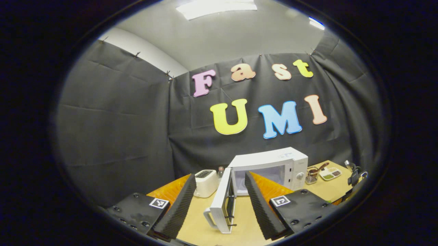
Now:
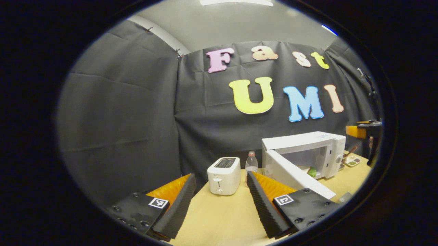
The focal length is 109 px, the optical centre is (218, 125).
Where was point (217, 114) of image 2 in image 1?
[200, 135]
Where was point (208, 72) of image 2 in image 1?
[193, 97]
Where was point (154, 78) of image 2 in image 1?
[148, 106]
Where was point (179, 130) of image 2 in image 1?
[172, 147]
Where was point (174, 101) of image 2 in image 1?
[168, 124]
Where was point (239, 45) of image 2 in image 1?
[221, 65]
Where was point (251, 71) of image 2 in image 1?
[229, 93]
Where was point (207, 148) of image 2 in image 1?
[195, 162]
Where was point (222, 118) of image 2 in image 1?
[205, 138]
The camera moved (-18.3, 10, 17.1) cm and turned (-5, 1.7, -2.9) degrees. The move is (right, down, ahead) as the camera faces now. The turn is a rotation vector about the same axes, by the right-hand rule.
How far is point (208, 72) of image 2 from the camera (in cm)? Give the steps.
Match in image 1: (193, 97)
Lens distortion: too large to triangulate
Estimated depth ≈ 89.9 cm
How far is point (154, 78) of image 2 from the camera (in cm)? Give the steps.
Match in image 1: (148, 106)
Lens distortion: too large to triangulate
Estimated depth ≈ 68.2 cm
